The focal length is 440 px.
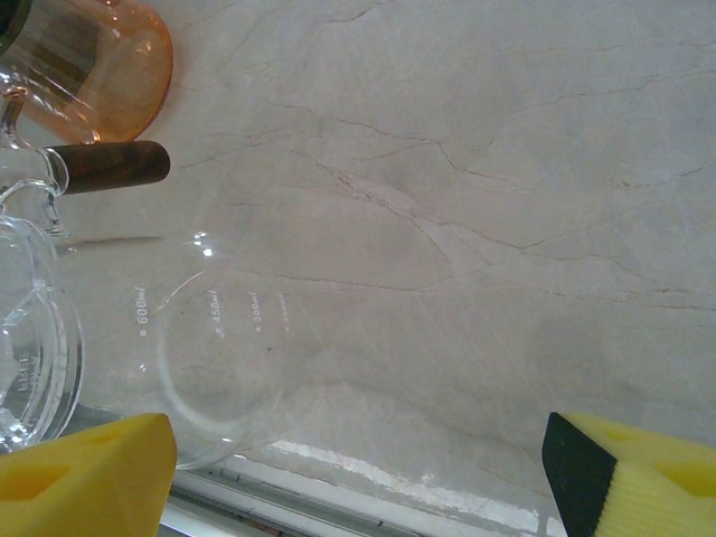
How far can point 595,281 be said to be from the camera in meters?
0.169

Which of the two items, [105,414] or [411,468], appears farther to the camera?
[105,414]

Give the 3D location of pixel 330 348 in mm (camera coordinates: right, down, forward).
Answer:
(-11, 37, 210)

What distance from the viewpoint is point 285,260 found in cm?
22.8

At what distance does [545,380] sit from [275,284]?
5.25 inches

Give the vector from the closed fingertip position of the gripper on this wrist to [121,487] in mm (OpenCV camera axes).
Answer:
(-41, 2, -19)

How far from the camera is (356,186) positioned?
21.8cm

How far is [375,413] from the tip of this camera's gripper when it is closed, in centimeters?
10.8

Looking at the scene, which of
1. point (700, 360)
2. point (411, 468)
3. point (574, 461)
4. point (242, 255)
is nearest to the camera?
point (574, 461)

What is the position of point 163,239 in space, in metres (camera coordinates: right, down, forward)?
(-0.115, -0.018, 0.266)

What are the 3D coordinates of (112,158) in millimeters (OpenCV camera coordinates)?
(-111, -51, 201)

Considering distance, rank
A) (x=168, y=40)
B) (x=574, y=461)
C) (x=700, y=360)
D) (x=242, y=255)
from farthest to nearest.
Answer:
(x=168, y=40), (x=242, y=255), (x=700, y=360), (x=574, y=461)

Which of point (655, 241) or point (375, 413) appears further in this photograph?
point (375, 413)

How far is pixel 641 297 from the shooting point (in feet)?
0.530

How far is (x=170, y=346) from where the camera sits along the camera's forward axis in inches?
9.89

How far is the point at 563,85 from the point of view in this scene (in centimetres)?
18.4

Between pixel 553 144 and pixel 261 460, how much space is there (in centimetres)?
19.7

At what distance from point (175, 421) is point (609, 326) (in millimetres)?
219

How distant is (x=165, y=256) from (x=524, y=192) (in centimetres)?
20.3

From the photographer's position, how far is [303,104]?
23.8cm

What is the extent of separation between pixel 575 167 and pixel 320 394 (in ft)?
0.490

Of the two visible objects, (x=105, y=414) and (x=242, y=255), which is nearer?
(x=242, y=255)

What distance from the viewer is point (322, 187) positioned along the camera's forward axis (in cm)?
22.5

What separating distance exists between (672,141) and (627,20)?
0.056 metres

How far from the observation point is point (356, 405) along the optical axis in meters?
0.200

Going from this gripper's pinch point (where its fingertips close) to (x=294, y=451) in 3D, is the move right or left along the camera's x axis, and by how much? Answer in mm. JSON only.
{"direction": "left", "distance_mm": 29}

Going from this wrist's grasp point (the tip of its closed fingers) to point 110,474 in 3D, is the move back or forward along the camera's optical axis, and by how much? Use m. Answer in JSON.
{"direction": "back", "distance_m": 0.022}
